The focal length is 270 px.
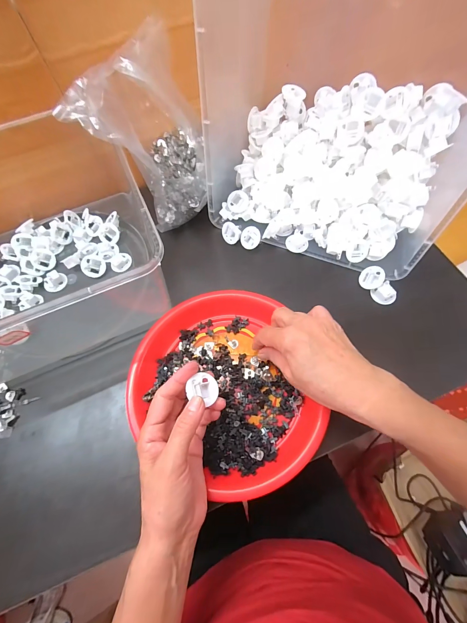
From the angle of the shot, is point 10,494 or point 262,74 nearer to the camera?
point 10,494

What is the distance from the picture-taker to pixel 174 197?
41.8cm

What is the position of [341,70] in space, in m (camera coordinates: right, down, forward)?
(0.145, -0.324, 0.367)

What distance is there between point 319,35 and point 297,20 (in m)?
0.033

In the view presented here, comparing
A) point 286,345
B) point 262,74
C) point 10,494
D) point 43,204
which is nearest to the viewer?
point 286,345

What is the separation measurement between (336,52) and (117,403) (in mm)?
533

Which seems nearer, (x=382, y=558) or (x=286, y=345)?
(x=286, y=345)

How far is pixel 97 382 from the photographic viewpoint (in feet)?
1.167

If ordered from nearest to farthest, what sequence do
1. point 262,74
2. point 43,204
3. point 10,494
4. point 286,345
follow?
point 286,345, point 10,494, point 262,74, point 43,204

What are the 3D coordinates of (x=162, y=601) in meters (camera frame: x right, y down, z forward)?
(-0.058, 0.236, 0.222)

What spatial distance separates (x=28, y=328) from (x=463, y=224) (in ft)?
3.505

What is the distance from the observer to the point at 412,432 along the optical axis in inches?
8.51

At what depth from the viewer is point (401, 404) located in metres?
0.223

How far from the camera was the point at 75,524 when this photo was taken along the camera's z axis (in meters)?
0.289

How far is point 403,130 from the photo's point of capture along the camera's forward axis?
0.341 metres

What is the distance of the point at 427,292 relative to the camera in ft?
1.332

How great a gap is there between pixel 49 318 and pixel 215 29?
1.300ft

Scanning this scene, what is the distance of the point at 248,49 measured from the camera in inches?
12.94

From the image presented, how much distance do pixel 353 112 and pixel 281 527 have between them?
1.969 ft

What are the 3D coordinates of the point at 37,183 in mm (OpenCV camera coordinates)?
(-342, -223, 475)

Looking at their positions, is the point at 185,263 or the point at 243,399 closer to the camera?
the point at 243,399

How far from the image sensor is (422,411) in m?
0.222

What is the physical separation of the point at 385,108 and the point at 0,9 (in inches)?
17.18
